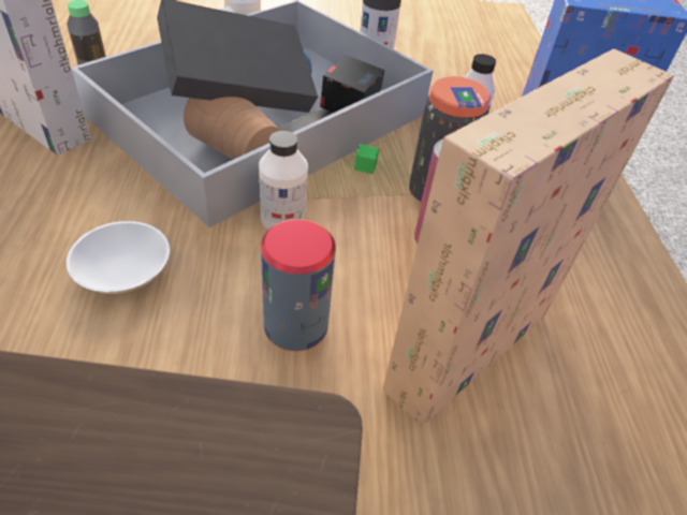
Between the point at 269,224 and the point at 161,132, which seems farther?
the point at 161,132

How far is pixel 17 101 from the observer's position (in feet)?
2.397

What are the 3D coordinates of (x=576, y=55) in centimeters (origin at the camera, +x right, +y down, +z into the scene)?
(28.1, -24.4, 68.4)

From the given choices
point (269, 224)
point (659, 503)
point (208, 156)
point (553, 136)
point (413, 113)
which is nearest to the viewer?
point (553, 136)

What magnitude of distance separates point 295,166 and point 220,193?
9.8 cm

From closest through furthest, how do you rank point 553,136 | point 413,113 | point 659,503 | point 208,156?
point 553,136
point 659,503
point 208,156
point 413,113

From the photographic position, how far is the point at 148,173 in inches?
28.84

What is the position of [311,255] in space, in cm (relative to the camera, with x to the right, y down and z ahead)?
(-2.7, -0.1, 48.5)

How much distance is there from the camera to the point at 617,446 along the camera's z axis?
518mm

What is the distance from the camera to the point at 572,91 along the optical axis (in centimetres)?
38.4

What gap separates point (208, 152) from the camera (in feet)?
2.522

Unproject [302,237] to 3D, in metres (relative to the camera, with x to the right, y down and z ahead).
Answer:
(-0.036, -0.017, 0.500)

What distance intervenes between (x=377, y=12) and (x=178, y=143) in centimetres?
36.2

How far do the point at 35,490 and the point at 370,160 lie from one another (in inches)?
23.12

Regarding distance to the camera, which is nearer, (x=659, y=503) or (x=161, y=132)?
(x=659, y=503)

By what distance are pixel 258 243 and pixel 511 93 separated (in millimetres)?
541

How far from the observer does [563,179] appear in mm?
374

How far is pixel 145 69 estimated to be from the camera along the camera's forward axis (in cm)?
82.9

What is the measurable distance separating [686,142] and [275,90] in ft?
6.320

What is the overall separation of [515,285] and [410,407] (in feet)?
0.490

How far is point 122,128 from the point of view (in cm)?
72.3

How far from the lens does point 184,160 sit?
63.8 cm

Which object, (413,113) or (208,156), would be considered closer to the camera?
(208,156)
